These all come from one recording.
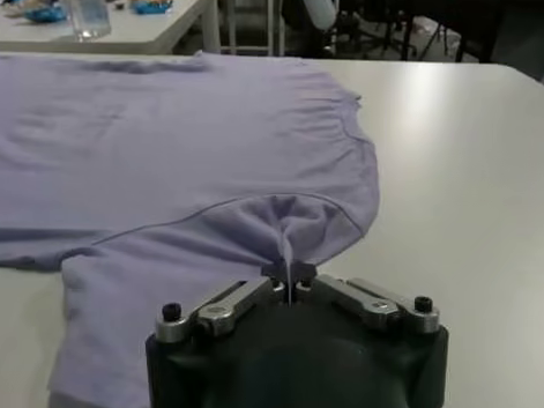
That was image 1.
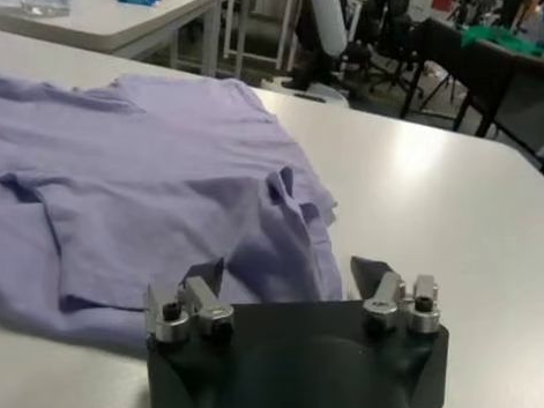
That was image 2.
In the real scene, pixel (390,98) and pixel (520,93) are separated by 117.7 cm, point to point.
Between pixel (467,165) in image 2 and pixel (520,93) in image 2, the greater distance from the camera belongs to pixel (520,93) in image 2.
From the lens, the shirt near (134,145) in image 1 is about 36.2 cm away.
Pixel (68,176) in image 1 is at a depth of 31.7 cm.
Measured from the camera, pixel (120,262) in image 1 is 26.1 cm away.
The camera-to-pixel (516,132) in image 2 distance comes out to 219.4 cm.
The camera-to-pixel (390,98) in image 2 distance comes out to 319.1 cm.
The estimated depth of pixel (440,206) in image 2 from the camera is 31.7 cm.
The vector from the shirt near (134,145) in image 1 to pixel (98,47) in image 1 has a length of 43.9 cm.
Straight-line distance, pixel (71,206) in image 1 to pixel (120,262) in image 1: 6.1 cm.
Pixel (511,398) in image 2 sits 18.0 cm from the camera.
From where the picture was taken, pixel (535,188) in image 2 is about 39.0 cm away.
